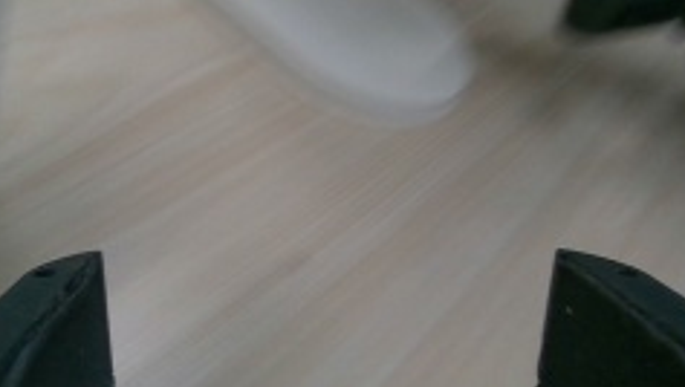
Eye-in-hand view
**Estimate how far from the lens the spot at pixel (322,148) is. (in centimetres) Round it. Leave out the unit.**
23

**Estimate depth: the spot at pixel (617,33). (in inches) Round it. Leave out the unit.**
10

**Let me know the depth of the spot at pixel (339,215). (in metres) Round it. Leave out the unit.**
0.21

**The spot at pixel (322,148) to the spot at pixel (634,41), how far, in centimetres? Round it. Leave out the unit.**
26

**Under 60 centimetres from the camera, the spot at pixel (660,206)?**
Yes.

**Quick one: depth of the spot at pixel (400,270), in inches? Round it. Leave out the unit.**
8

